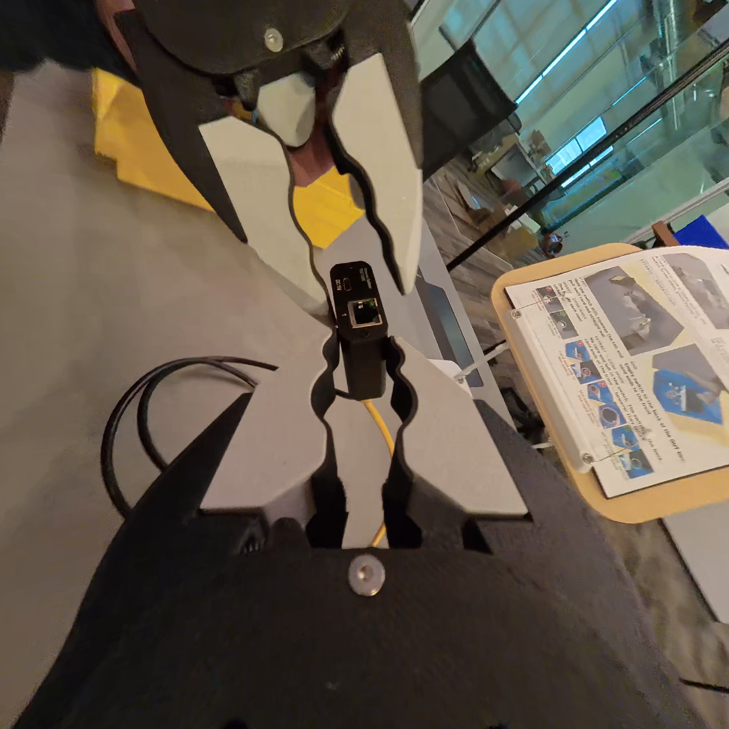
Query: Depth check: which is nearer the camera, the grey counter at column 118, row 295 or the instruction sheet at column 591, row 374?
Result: The grey counter
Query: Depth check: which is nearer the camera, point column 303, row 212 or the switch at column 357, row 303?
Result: The switch at column 357, row 303
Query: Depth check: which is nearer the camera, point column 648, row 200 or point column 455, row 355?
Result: Point column 455, row 355
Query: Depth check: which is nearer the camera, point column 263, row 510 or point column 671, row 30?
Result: Point column 263, row 510
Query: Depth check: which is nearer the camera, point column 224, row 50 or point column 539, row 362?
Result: Point column 224, row 50
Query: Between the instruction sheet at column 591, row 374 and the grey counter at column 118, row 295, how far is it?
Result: 52.6 cm
